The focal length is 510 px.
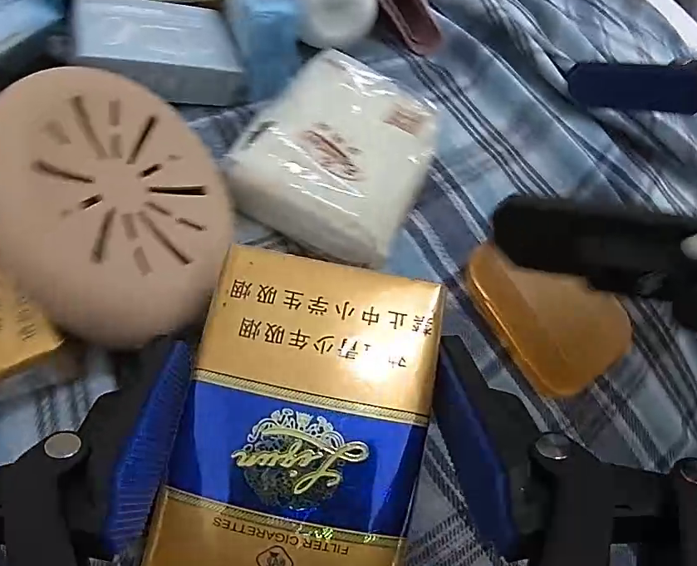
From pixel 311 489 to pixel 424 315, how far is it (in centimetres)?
4.5

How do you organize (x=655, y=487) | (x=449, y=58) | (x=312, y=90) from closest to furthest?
(x=655, y=487), (x=312, y=90), (x=449, y=58)

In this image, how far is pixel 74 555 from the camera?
0.177ft

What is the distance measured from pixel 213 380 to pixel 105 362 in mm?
45

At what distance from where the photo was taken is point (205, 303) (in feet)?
0.43

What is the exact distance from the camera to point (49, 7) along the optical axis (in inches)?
5.91

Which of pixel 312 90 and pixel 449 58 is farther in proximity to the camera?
pixel 449 58

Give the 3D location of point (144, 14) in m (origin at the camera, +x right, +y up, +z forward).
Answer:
(-0.079, 0.103, 0.166)

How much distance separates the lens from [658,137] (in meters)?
0.23

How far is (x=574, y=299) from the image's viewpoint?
0.16 meters

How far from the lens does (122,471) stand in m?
0.07

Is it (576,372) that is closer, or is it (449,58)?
(576,372)

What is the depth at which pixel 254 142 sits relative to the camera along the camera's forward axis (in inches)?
5.95

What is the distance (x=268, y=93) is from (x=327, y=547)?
0.17m

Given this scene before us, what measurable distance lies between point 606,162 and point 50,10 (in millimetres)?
260

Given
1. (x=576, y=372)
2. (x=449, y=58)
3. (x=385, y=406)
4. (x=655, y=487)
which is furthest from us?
(x=449, y=58)

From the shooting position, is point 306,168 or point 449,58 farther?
point 449,58

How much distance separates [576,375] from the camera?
14.8 centimetres

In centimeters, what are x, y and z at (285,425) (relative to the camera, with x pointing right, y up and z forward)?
(-1.3, -2.9, 10.2)

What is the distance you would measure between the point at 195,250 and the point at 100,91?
0.05 m

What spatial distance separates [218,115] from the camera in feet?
0.60

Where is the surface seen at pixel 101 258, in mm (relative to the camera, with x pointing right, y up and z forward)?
(-58, 4, 110)

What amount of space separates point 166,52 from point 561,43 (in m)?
0.23
